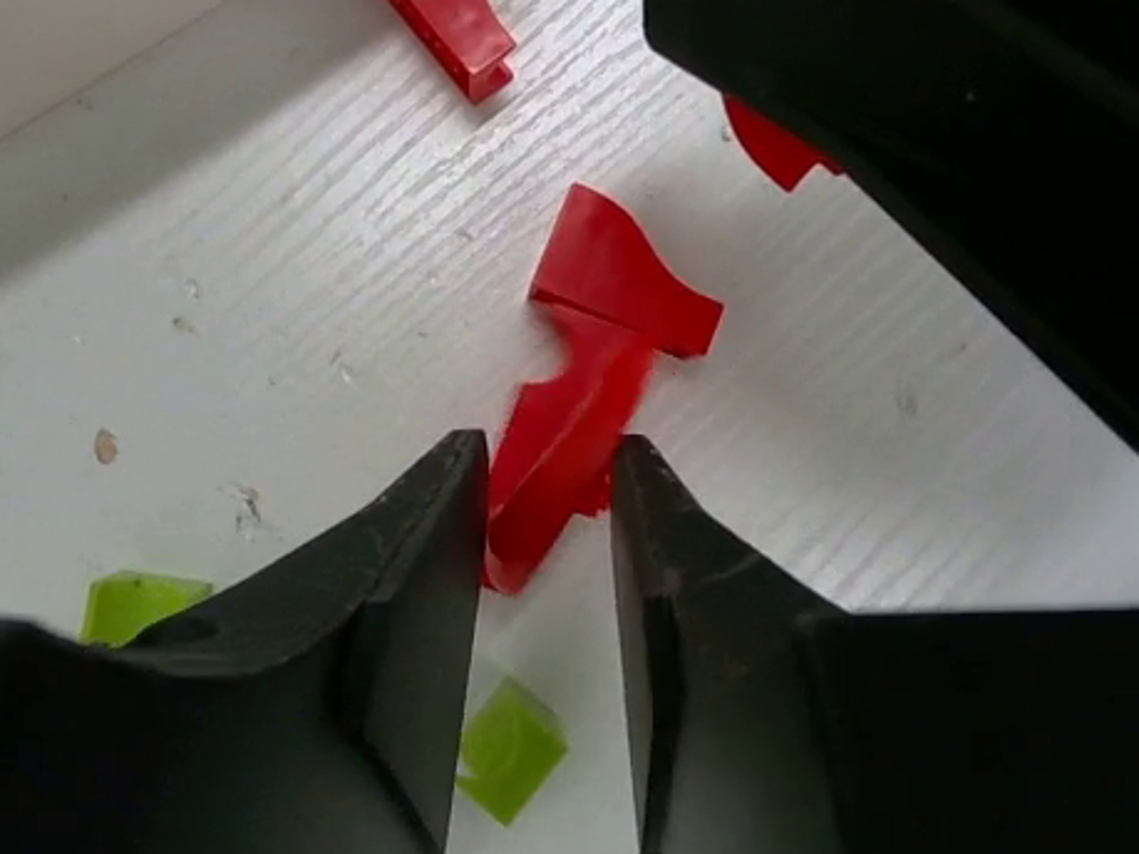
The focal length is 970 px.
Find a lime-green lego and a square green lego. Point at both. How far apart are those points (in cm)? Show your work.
Lime-green lego: pixel (512, 743), depth: about 16.6 cm
Square green lego: pixel (127, 602), depth: about 15.6 cm
Offset across the image: about 6.7 cm
Depth offset = 16.6 - 15.6 = 1.0 cm
Distance = sqrt(offset across the image^2 + depth offset^2) = sqrt(6.7^2 + 1.0^2) = 6.8 cm
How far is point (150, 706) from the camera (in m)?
0.04
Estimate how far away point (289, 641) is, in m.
0.07
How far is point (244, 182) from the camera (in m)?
0.17
